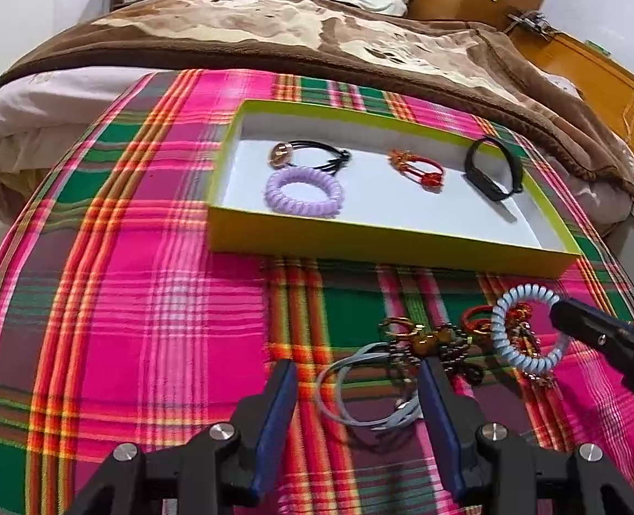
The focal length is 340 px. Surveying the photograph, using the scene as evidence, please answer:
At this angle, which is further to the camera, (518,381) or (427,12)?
(427,12)

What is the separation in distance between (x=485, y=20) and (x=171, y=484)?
7.468 ft

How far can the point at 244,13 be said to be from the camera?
0.882 meters

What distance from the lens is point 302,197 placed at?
0.768 ft

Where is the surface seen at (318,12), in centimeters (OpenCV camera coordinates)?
(-2.6, -102.8, 114.5)

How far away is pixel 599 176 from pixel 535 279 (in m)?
0.697

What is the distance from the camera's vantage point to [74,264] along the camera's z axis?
165mm

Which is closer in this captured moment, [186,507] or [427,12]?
[186,507]

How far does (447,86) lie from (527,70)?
34.21 inches

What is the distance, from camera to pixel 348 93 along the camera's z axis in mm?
388

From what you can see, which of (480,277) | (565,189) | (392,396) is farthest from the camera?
(565,189)

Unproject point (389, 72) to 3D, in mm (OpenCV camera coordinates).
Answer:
(120, -336, 532)

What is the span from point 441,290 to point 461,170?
0.554 feet

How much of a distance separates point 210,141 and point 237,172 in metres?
0.054

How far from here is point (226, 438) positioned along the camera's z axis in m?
0.074

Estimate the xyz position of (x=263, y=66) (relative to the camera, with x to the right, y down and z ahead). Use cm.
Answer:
(-9.7, -31.7, 49.3)

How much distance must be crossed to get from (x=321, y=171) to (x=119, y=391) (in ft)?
0.638

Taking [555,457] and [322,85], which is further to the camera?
[322,85]

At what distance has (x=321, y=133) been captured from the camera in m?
0.290

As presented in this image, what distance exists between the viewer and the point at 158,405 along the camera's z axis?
5.12 inches

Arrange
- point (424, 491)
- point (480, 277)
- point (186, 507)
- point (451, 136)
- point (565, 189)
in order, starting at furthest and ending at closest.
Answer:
1. point (565, 189)
2. point (451, 136)
3. point (480, 277)
4. point (424, 491)
5. point (186, 507)

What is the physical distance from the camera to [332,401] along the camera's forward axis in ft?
0.482

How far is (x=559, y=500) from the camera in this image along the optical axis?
51 mm
